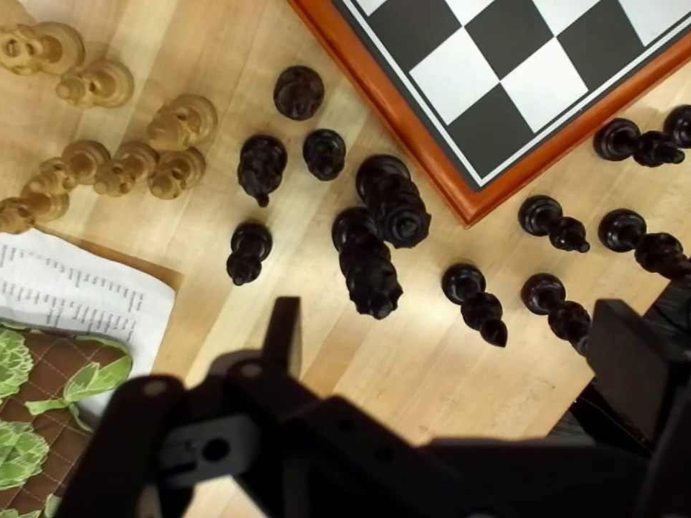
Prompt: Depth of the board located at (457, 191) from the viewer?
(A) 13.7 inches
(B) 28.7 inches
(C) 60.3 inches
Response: A

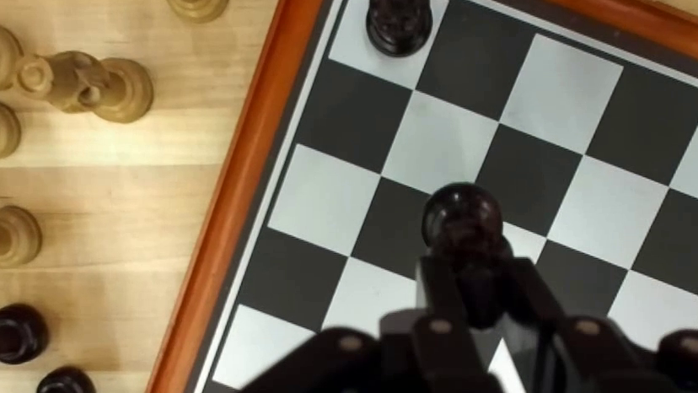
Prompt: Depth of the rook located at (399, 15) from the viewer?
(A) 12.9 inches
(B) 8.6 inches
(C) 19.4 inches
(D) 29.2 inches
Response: B

